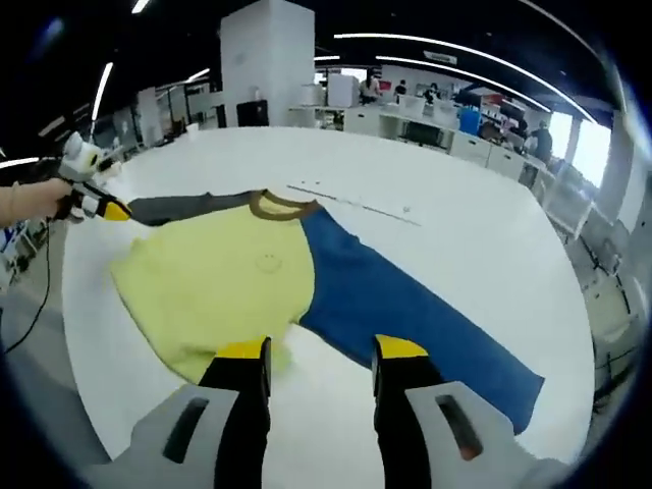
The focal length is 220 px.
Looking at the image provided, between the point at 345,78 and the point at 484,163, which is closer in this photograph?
the point at 484,163

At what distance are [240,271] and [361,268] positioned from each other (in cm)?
15.5

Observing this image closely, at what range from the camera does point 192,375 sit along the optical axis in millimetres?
158

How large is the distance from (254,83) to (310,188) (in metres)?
2.848

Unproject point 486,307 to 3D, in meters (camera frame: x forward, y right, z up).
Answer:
(0.212, 0.215, -0.081)

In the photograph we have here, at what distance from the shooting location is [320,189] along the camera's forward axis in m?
0.442

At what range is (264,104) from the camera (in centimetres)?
229.2

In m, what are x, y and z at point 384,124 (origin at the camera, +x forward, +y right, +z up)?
(2.064, 0.700, 1.340)

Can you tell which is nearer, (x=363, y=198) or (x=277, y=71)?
(x=363, y=198)

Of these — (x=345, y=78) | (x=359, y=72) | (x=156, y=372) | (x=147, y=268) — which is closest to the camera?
(x=156, y=372)

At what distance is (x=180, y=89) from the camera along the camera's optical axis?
376.7cm

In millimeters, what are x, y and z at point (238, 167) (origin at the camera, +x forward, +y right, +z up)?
(571, -242, 227)

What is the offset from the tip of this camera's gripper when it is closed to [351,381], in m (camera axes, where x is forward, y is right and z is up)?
(0.039, 0.016, -0.069)

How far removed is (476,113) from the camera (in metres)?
1.416

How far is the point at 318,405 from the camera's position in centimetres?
15.0

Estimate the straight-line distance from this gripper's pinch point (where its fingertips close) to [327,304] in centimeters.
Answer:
10.4

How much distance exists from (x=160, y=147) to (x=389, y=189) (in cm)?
165.2

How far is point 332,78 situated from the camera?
1.859 meters

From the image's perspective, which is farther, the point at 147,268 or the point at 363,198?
the point at 363,198

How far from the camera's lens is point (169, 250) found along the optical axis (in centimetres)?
29.7

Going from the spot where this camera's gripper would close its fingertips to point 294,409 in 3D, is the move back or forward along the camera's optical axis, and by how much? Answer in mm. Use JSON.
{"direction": "forward", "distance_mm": 19}

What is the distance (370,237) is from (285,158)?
421 mm

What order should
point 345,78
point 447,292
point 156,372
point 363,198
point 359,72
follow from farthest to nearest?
point 359,72 > point 345,78 > point 363,198 > point 447,292 > point 156,372

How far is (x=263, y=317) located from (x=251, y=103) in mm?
2851

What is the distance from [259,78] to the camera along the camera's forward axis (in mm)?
2132

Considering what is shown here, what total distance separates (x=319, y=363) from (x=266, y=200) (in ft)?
1.036

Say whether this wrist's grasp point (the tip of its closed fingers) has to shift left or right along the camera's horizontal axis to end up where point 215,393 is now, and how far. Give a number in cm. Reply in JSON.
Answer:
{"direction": "left", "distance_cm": 4.9}
